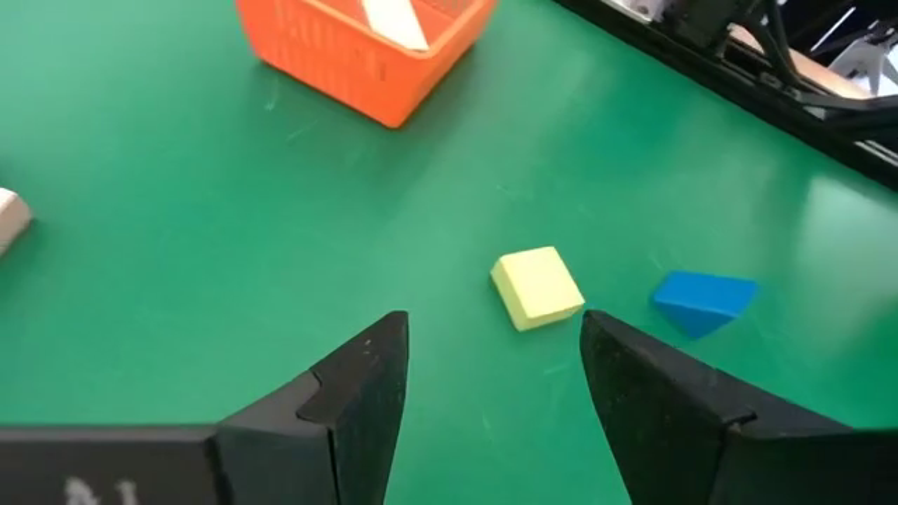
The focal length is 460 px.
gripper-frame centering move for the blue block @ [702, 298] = 108 mm right, 37 mm down
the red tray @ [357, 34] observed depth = 204 mm
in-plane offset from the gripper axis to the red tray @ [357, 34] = 54 mm left, 80 mm up
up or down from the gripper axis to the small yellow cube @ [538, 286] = down
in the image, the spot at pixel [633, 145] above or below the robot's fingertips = above
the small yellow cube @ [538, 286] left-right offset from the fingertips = 26 mm right
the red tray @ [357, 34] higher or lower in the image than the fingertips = higher
